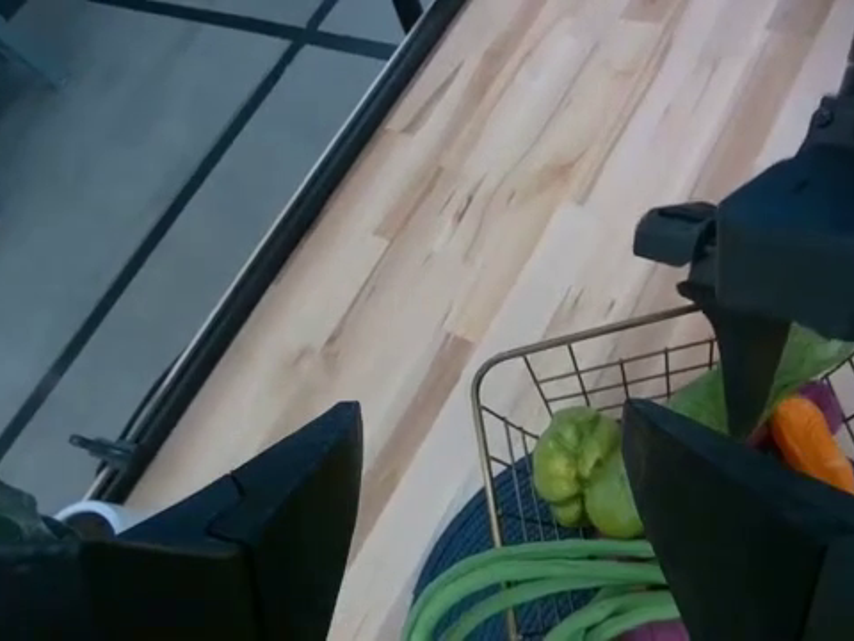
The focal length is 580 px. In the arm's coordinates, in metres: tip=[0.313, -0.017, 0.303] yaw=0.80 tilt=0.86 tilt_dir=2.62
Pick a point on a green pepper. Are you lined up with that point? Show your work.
Green pepper: pixel (584, 465)
Where the gripper would land if lowered straight down: (575, 544)
Error right in the image ≈ 0.007 m
Error up in the image ≈ 0.042 m
Image right, in the arm's axes = (cos(yaw), sin(yaw)) = (cos(0.80), sin(0.80)) = (0.697, 0.717)
Image up, in the arm's axes = (-sin(yaw), cos(yaw)) = (-0.717, 0.697)
Move = error right × image right + error up × image up = 0.007 × (0.697, 0.717) + 0.042 × (-0.717, 0.697) = (-0.025, 0.034) m
New position = tip + move = (0.313, -0.017) + (-0.025, 0.034) = (0.288, 0.017) m
Length of the move = √((-0.025)² + 0.034²) = 0.042 m
Lined up (within 0.02 m)? 0.042 ≥ 0.02, so no
